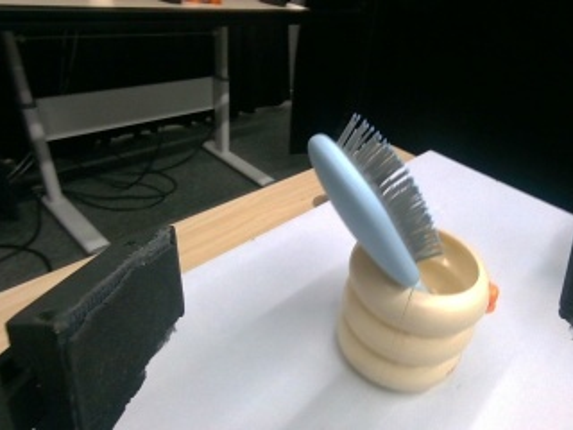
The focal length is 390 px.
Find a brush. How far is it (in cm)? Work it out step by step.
Location: (364, 176)
Edges: (347, 226), (414, 186)
Apparent size = sqrt((414 - 347)^2 + (226 - 186)^2) = 78 px
Actual size: about 3.9 cm
Depth = focal length * actual size / apparent size = 390 * 3.9 / 78 = 19.5 cm
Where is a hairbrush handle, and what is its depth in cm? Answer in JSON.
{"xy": [353, 197], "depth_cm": 18.3}
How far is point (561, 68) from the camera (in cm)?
114.4
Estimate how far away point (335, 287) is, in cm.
38.1
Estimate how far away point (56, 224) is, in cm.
135.7
